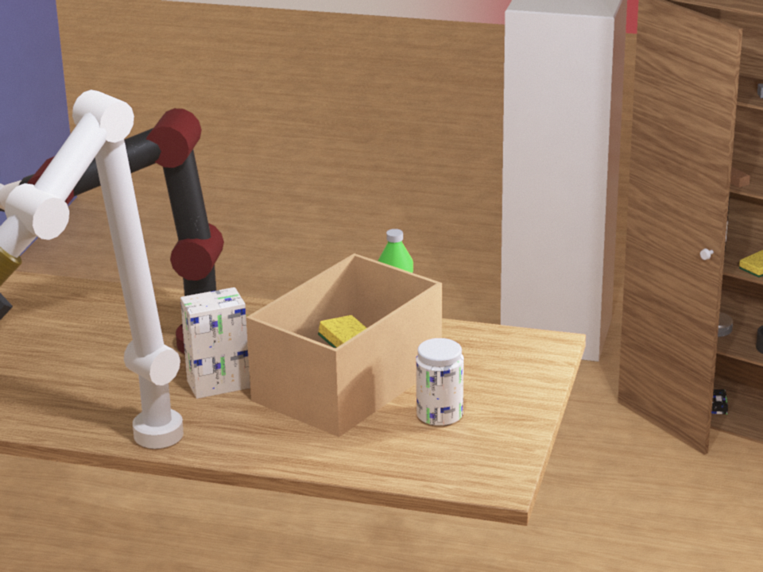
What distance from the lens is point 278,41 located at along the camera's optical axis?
749.7 centimetres

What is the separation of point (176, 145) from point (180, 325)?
394mm

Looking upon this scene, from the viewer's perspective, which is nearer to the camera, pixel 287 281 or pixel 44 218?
pixel 44 218

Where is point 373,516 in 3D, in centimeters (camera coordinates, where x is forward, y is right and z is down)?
(444.7, -1.9, 57.9)

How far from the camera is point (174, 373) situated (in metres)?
2.97

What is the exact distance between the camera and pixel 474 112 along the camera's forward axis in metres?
6.77

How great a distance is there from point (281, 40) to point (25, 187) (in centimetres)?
499.0

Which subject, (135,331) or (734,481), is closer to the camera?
(135,331)

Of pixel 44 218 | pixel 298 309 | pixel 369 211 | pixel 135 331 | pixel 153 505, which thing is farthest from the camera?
pixel 369 211

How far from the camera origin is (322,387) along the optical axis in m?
3.01

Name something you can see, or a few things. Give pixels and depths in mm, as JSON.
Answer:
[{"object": "box", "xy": [215, 342], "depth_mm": 3116}]

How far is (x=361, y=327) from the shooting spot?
318.4 cm

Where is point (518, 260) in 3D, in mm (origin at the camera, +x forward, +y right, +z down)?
(5011, 387, -73)

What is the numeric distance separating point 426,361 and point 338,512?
5.048 ft

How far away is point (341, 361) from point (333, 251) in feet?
9.15

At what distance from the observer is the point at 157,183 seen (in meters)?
6.24

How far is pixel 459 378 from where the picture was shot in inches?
119.26

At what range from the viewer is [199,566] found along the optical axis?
14.044 feet
